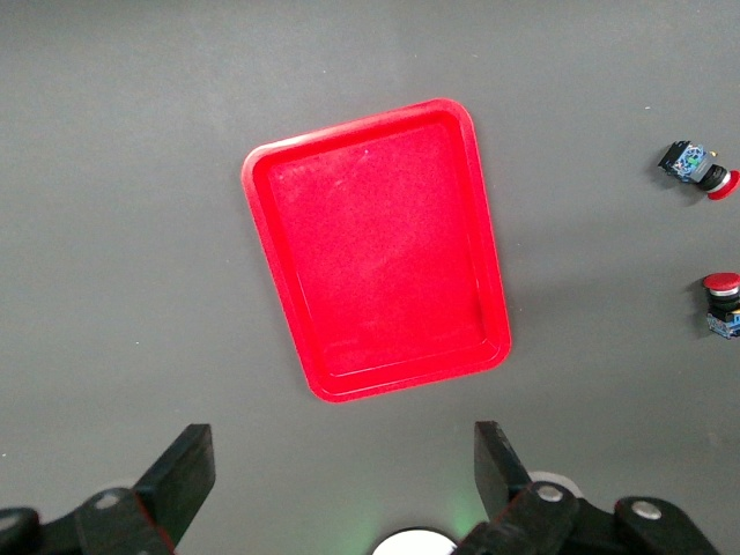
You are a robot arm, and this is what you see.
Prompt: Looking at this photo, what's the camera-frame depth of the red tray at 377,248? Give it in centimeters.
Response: Its depth is about 55.4 cm.

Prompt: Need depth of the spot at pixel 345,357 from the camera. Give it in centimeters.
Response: 59.8 cm.

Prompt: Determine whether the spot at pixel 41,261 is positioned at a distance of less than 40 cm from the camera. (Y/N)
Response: N

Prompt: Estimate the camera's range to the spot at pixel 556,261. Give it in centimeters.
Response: I'd say 56.1 cm.

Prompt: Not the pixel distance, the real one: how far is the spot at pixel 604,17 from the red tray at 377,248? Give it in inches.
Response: Around 14.0 in.

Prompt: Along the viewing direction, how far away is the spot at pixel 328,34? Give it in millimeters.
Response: Around 486 mm.

